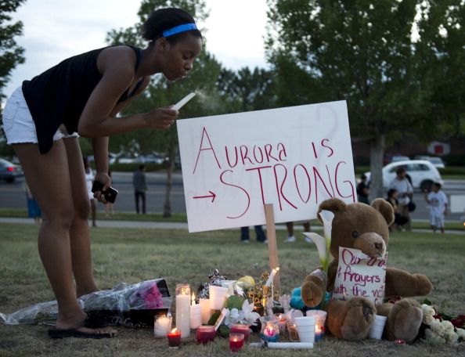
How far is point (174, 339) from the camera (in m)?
2.961
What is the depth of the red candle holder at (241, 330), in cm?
301.2
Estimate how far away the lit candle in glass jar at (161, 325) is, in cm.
318.2
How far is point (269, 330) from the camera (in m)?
3.008
